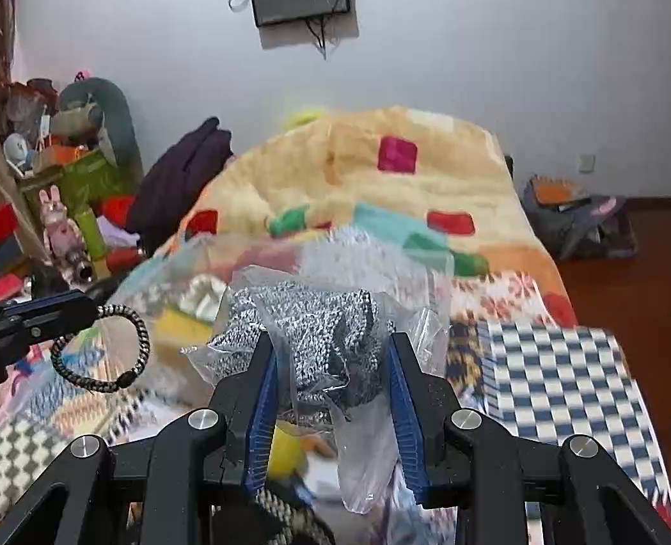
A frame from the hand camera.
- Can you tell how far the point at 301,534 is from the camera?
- 17.4cm
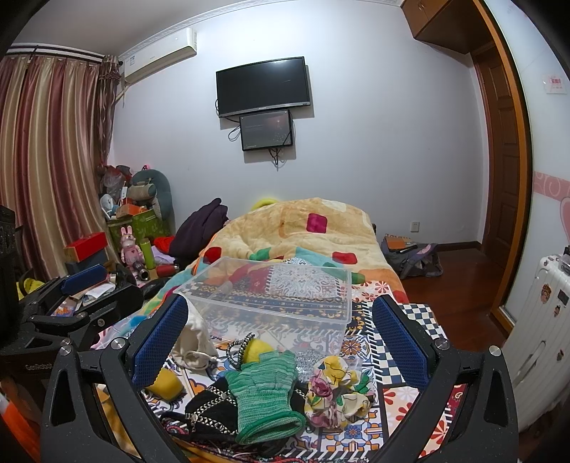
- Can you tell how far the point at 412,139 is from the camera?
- 143.0cm
